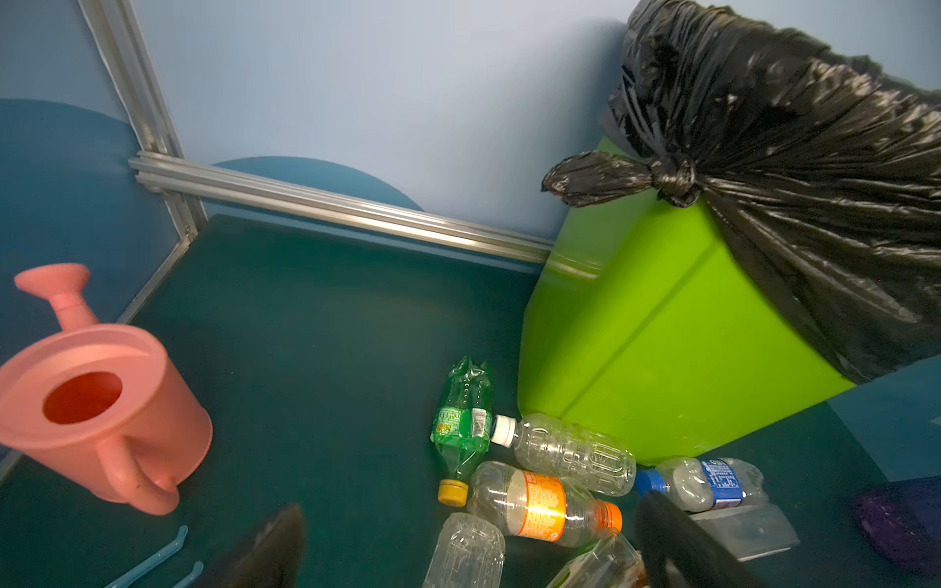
**If I'm facing the camera, should I look to my right or left of the blue-capped bottle near (704, 484) to find the white cap near (505, 427)?**
right

**Which word wrongly describes where the blue-capped bottle near (704, 484) is relative to the white cap near (505, 427), right or left?**
left

